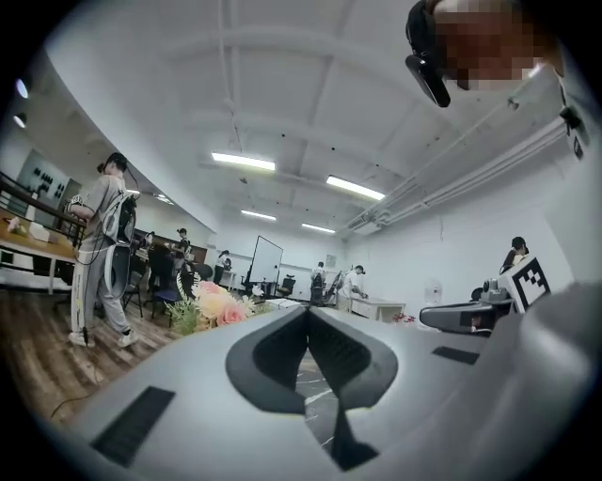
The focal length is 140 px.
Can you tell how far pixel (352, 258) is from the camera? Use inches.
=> 216.1
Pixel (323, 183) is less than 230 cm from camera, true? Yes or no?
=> no
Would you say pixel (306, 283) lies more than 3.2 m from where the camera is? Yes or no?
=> yes
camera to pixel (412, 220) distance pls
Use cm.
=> 304.6
